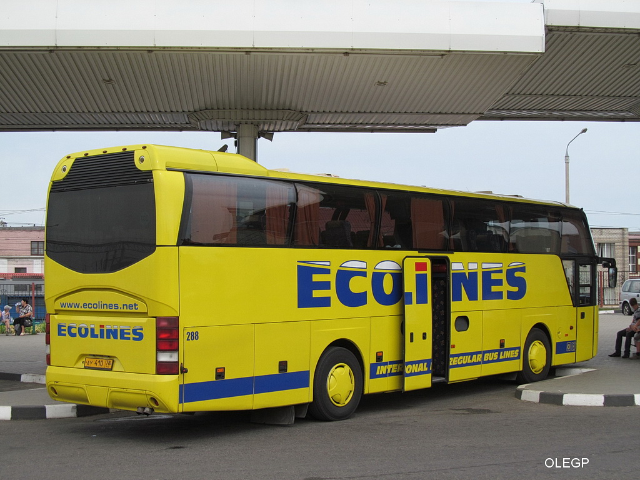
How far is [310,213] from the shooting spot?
9.81m

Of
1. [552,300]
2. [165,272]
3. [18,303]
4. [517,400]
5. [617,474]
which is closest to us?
[617,474]

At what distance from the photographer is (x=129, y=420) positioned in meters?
10.3

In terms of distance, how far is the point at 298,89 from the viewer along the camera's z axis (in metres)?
14.7

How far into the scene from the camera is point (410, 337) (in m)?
11.1

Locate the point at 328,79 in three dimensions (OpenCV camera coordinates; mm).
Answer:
(161, -3065, 14203)

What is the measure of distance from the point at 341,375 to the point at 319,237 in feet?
6.25

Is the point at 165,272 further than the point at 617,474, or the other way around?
the point at 165,272

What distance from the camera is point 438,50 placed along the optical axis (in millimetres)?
12773

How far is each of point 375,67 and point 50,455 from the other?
8889mm

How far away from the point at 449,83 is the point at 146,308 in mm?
8616

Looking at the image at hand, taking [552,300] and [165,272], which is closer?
[165,272]

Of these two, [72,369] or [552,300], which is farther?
[552,300]

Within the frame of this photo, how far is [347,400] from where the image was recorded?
10219 mm

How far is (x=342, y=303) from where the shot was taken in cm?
1016

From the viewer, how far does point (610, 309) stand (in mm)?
45594

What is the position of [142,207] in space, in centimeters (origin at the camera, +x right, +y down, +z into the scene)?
(-197, -36, 826)

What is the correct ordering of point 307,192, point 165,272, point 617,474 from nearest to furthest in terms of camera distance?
point 617,474
point 165,272
point 307,192

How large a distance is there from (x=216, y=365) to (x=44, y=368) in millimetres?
9302

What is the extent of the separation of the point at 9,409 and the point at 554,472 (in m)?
7.33

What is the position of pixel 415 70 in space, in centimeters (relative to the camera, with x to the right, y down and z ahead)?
(178, -315, 1386)

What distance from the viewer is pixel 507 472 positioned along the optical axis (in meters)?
6.71

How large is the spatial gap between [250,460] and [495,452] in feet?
8.16
